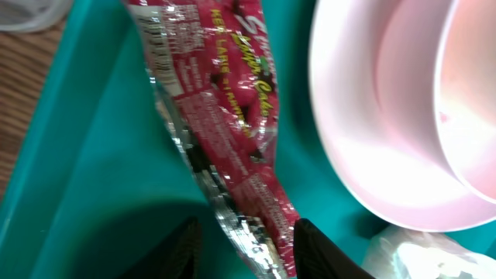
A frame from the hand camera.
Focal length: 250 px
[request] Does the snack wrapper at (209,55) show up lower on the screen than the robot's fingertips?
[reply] no
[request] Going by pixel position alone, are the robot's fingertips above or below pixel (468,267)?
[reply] above
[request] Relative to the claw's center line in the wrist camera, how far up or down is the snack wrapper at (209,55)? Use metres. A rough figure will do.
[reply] up: 0.06 meters
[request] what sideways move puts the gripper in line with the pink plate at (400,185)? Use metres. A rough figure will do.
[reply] right: 0.09 meters
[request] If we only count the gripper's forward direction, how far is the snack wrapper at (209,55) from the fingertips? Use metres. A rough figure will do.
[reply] 0.03 meters
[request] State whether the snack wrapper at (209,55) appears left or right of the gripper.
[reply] left
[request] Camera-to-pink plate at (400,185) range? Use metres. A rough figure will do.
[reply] 0.14 meters
